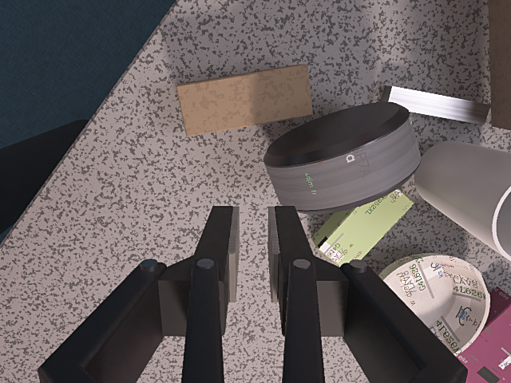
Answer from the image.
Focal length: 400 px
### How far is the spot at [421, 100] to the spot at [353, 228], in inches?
3.7

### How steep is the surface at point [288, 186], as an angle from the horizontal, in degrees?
57

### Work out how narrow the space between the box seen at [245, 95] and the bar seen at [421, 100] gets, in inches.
2.1

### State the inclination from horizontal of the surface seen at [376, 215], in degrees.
0

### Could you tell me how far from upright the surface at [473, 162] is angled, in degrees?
2

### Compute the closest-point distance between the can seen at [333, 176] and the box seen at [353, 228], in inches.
0.6

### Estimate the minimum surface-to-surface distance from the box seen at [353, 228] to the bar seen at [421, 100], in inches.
1.7

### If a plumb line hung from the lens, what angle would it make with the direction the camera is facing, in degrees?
18

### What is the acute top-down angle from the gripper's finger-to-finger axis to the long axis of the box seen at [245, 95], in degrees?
9

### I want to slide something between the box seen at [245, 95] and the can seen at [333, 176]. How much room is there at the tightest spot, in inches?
0.3

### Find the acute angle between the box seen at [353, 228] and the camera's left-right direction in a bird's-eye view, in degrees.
50

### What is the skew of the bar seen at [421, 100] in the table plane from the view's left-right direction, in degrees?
10

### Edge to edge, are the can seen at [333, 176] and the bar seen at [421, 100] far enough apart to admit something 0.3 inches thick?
Yes

